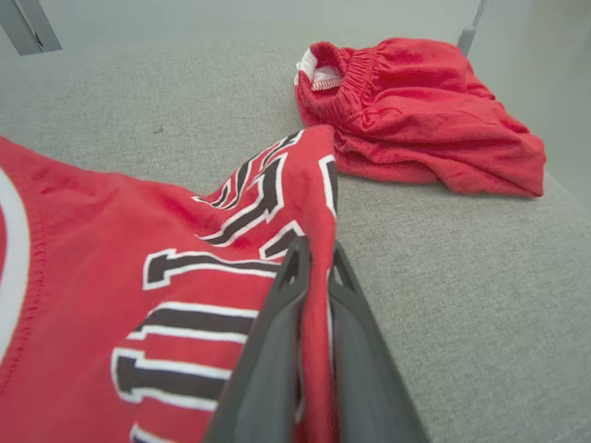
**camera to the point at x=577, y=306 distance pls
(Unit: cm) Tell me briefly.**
The camera sees the point at x=577, y=306 at a depth of 15.4 centimeters.

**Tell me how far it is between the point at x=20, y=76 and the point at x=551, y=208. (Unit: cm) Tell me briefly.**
Measured in 3D, the distance from the point at x=20, y=76 to the point at x=551, y=208 is 43.1 centimeters.

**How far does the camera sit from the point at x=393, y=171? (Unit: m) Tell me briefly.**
Measured from the camera, the point at x=393, y=171 is 0.201 meters away.

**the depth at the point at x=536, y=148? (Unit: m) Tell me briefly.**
The point at x=536, y=148 is at a depth of 0.185 meters.

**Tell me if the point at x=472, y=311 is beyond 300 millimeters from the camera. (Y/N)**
N

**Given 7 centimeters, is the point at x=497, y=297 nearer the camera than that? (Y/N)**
N

